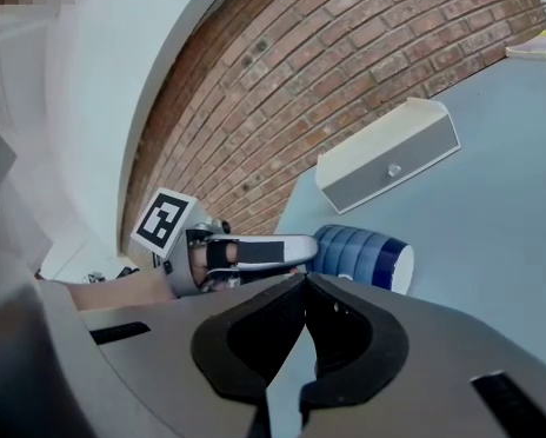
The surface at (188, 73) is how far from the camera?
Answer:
Approximately 53.6 centimeters.
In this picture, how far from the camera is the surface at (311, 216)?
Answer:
Somewhere near 39.4 centimeters.
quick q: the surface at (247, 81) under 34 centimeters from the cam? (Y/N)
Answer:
N
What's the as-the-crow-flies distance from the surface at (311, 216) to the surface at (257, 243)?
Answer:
They're about 25.0 centimeters apart.
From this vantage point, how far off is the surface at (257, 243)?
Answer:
That's 16.6 centimeters.
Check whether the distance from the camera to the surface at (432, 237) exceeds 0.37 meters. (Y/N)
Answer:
N
